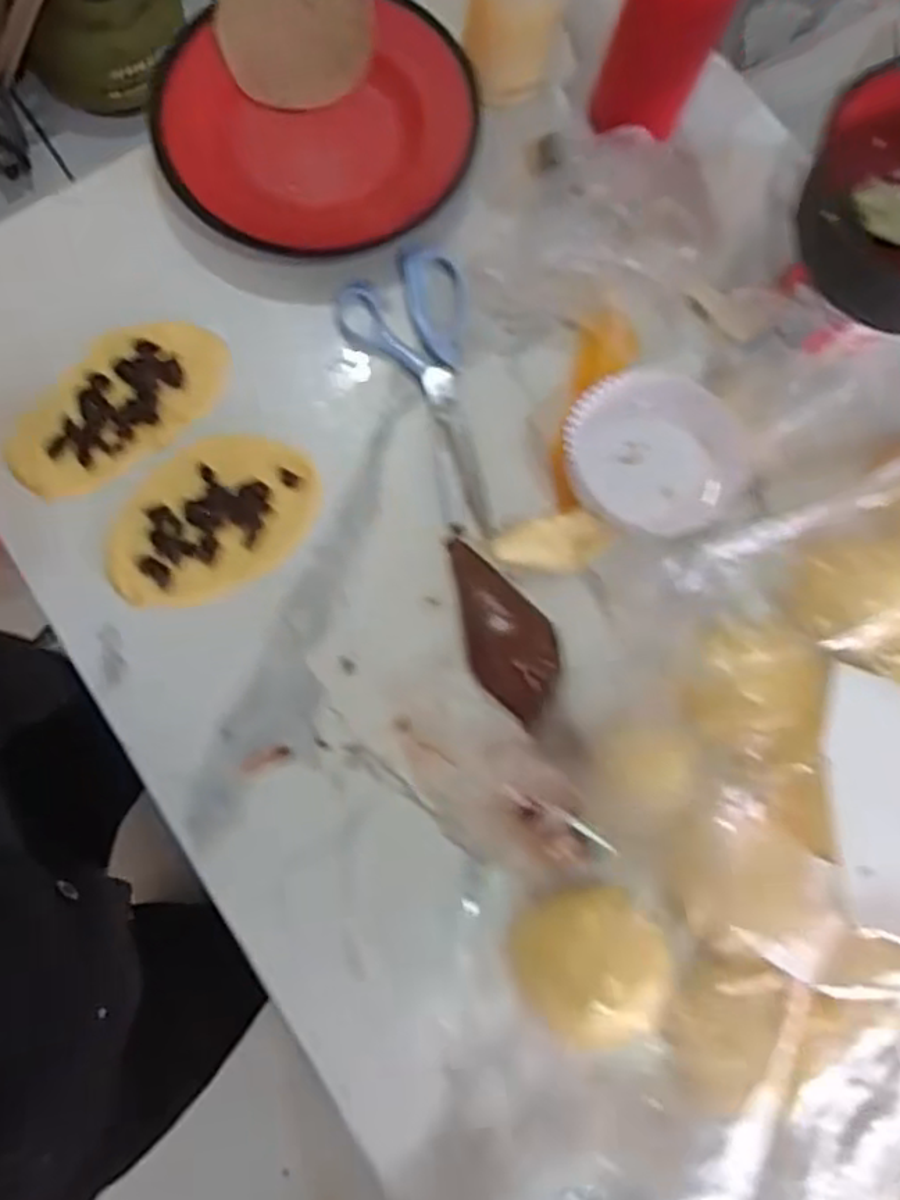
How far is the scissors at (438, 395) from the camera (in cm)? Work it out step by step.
Edges: (443, 256), (482, 539)
Real size parallel to the image plane ≈ 18.3 cm
Size in the image = sqrt((482 - 443)^2 + (539 - 256)^2) = 286 px
Focal length ≈ 880 px
Depth = focal length * real size / size in the image = 880 * 18.3 / 286 = 56.3 cm
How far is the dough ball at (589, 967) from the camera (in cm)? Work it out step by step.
Edges: (509, 965), (673, 965)
Real size parallel to the image plane ≈ 8.6 cm
Size in the image = 673 - 509 = 164 px
Depth = focal length * real size / size in the image = 880 * 8.6 / 164 = 46.1 cm
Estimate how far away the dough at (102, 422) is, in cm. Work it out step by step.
Edges: (18, 482), (211, 332)
Real size parallel to the image plane ≈ 15.5 cm
Size in the image = sqrt((211 - 18)^2 + (482 - 332)^2) = 244 px
Depth = focal length * real size / size in the image = 880 * 15.5 / 244 = 55.9 cm
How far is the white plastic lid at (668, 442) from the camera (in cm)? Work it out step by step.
Edges: (564, 453), (750, 453)
Real size parallel to the image plane ≈ 11.1 cm
Size in the image = 750 - 564 = 186 px
Depth = focal length * real size / size in the image = 880 * 11.1 / 186 = 52.5 cm
